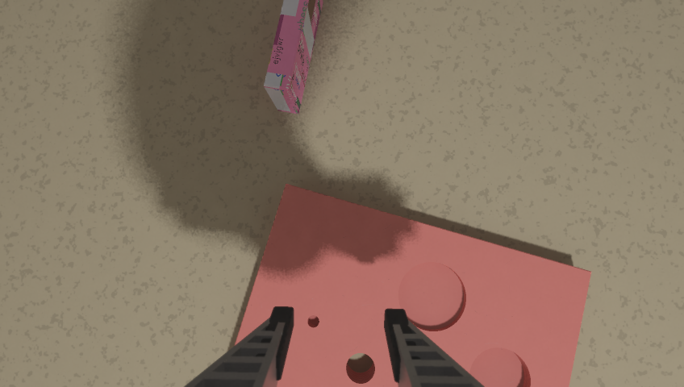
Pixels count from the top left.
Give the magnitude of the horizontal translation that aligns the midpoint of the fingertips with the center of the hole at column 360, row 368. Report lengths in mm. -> 38 mm
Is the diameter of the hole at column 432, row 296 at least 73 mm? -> No
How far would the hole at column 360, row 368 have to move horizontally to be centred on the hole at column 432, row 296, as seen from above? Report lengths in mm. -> 56 mm
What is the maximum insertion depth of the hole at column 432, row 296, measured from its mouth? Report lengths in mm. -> 4 mm
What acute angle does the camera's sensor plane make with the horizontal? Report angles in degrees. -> 8°
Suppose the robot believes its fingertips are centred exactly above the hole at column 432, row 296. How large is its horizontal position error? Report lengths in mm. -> 50 mm
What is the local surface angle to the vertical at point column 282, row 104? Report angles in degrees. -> 0°
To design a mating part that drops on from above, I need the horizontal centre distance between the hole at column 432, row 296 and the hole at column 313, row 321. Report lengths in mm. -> 68 mm
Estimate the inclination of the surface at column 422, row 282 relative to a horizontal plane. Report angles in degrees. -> 0°
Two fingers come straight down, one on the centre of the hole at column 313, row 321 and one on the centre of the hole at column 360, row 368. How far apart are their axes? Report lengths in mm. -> 36 mm
